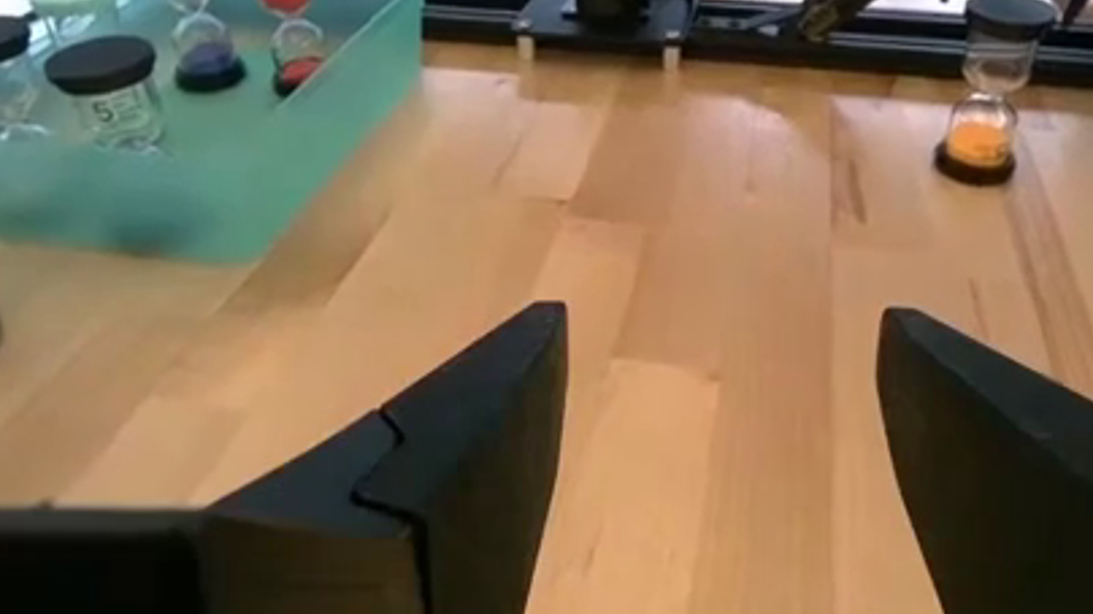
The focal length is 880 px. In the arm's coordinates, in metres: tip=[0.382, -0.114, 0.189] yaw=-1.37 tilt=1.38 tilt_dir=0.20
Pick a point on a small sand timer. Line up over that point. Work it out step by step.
Small sand timer: pixel (1013, 17)
Going straight down, the gripper lands: below the picture
Offset right in the picture ≈ 0.185 m
Offset up in the picture ≈ 0.353 m
Picture right, in the arm's axes = (cos(yaw), sin(yaw)) = (cos(-1.37), sin(-1.37)) = (0.199, -0.980)
Picture up, in the arm's axes = (-sin(yaw), cos(yaw)) = (0.980, 0.199)
Move = offset right × picture right + offset up × picture up = 0.185 × (0.199, -0.980) + 0.353 × (0.980, 0.199) = (0.383, -0.111) m
Target = tip + move = (0.382, -0.114) + (0.383, -0.111) = (0.765, -0.225) m
Length of the move = √(0.383² + (-0.111)²) = 0.399 m
Lined up before moving (within 0.02 m)? 0.399 ≥ 0.02, so no
